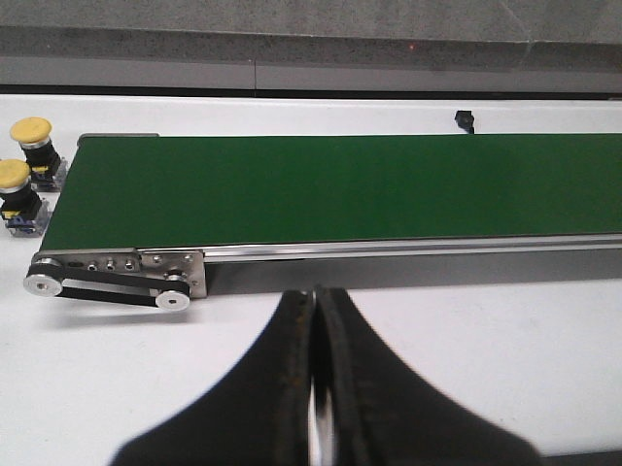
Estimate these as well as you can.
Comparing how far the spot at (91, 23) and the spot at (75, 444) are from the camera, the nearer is the spot at (75, 444).
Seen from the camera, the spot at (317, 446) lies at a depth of 11.2 inches.
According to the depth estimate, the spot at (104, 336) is 16.0 inches from the camera.
